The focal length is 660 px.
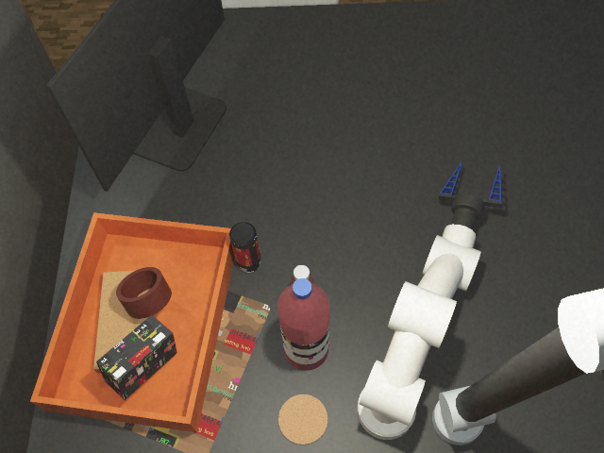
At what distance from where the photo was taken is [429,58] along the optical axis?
1675 mm

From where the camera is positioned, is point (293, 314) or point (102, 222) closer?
point (293, 314)

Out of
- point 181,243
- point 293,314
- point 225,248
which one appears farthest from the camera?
point 181,243

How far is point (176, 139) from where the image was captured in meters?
1.564

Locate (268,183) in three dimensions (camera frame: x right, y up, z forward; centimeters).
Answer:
(-7.7, 9.8, 151.0)

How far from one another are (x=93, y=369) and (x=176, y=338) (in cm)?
16.6

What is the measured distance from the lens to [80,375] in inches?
51.35

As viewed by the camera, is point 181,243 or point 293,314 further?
point 181,243

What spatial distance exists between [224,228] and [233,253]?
64 mm

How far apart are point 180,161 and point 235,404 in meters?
0.578

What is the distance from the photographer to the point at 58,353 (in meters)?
1.277

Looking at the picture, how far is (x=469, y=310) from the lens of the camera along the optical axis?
1.350m

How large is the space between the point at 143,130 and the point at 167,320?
41.4cm

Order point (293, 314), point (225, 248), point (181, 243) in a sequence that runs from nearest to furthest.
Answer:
1. point (293, 314)
2. point (225, 248)
3. point (181, 243)

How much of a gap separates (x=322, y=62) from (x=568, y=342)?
1198 millimetres

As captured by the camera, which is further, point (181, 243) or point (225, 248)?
point (181, 243)

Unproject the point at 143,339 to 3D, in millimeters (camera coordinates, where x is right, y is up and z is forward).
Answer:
(-293, -209, 1226)

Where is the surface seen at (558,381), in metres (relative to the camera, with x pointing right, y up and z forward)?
(0.283, -0.172, 0.730)

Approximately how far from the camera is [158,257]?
4.671 feet

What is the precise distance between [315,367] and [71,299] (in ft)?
1.643

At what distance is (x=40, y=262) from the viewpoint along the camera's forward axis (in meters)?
1.836

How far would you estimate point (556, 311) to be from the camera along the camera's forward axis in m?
1.342

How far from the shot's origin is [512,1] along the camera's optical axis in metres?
1.763
